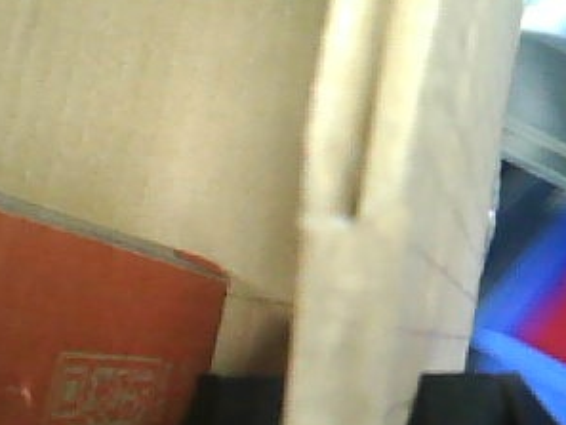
**Question:** How far is pixel (197, 178) located from pixel (408, 56) in millimetres? A rough figure will do. Spell it out.
**Answer:** two hundred four millimetres

**Question:** How far is pixel (292, 263) located from pixel (403, 311) in millimetres? A rough figure will do. Spell it out.
**Answer:** one hundred seventy-nine millimetres

**Question:** How far is pixel (138, 79) located from pixel (391, 31) in millimetres? A rough figure will do. Spell it out.
**Answer:** two hundred eighteen millimetres

**Question:** does pixel (138, 79) sit further than 420 millimetres away from the lens
**Answer:** no

**Question:** I'd like to know how much farther pixel (197, 178) is than pixel (408, 56) from where the camera is. (in millimetres) A rough figure will do. Spell it out.
**Answer:** two hundred one millimetres

